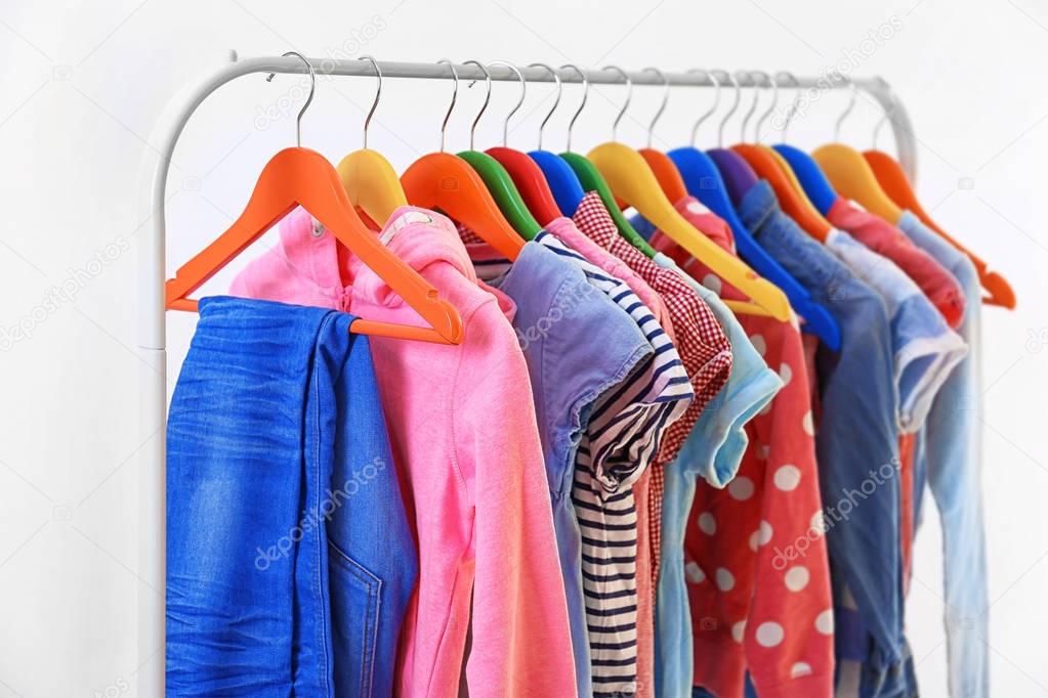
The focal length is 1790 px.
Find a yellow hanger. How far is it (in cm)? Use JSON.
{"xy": [676, 225], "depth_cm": 188.4}
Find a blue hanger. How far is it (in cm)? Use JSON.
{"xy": [745, 242], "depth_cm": 197.0}
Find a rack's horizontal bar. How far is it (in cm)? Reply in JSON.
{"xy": [547, 78], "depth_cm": 188.7}
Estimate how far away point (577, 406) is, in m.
1.66
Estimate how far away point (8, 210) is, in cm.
214.6
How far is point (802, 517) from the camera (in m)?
1.90
